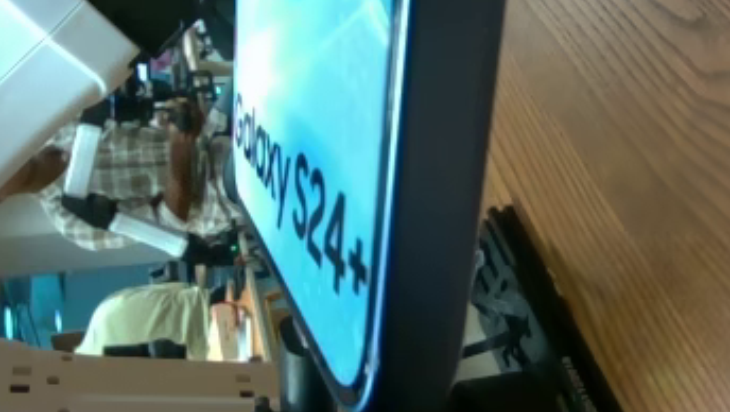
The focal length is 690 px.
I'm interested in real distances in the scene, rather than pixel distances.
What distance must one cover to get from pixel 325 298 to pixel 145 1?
0.549 feet

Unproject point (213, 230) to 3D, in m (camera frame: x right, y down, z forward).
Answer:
(-0.456, 0.073, 2.045)

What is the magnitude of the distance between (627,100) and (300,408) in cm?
35.8

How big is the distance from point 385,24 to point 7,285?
466.6 centimetres

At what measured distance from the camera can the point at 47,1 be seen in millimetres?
195

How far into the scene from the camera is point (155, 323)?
7.859 feet

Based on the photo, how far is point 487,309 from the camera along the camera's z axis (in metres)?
0.497

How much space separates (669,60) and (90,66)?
0.290 m

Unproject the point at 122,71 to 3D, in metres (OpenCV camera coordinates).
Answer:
(-0.076, -0.042, 0.211)

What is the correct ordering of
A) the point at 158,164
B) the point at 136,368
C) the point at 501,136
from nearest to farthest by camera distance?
the point at 136,368, the point at 501,136, the point at 158,164

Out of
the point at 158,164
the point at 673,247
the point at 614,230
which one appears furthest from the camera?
the point at 158,164

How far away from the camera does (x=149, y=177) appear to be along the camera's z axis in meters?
1.954

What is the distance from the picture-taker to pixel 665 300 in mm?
379

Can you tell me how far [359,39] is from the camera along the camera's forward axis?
5.6cm

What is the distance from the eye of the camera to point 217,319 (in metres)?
2.146

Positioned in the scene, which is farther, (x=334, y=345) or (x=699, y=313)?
(x=699, y=313)

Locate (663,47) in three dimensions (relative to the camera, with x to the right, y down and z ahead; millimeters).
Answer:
(156, -83, 368)

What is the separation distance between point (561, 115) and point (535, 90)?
0.110 feet

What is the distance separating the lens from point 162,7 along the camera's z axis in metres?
0.205

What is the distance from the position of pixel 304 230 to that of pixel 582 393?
0.390 meters

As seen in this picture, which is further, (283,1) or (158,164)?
(158,164)

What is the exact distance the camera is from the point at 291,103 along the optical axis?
0.076 meters
